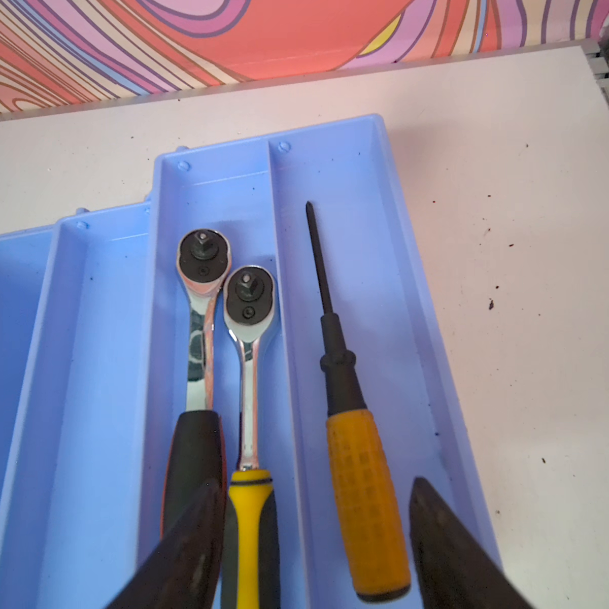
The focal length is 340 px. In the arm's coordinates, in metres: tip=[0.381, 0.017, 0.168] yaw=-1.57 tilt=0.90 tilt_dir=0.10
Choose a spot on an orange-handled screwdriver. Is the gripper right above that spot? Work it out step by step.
Orange-handled screwdriver: at (363, 501)
Where the gripper would land: (320, 489)
Gap right in the picture ≈ 0.016 m
Gap up in the picture ≈ -0.002 m
Picture right, in the arm's axes = (cos(yaw), sin(yaw)) = (cos(-1.57), sin(-1.57)) = (0.001, -1.000)
Picture up, in the arm's axes = (-sin(yaw), cos(yaw)) = (1.000, 0.001)
Move = gap right × picture right + gap up × picture up = 0.016 × (0.001, -1.000) + (-0.002) × (1.000, 0.001) = (-0.002, -0.016) m
Target = tip + move = (0.381, 0.017) + (-0.002, -0.016) = (0.379, 0.001) m
Length of the move = √((-0.002)² + (-0.016)²) = 0.016 m
Lined up (within 0.02 m)? 0.016 < 0.02, so yes
